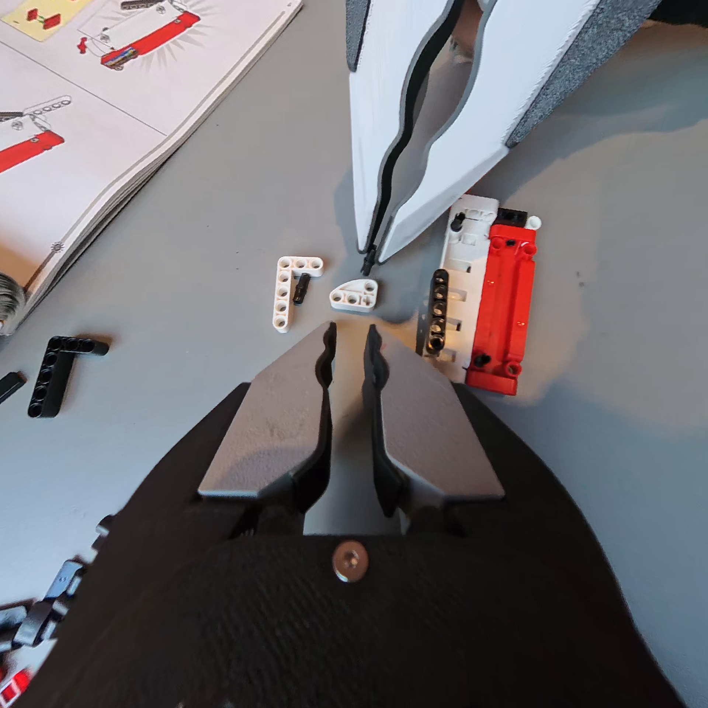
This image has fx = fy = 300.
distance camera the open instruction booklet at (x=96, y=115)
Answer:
17.6 centimetres
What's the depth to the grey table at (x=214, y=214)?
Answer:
16.8 centimetres
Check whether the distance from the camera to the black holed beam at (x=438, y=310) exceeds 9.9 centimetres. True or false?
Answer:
True
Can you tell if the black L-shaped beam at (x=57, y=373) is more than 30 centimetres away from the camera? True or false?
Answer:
False
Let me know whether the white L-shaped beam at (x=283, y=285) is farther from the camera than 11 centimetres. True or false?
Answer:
True
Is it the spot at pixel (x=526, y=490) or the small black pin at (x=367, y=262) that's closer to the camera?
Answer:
The spot at pixel (x=526, y=490)
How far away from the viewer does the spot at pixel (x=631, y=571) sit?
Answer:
13.3 centimetres
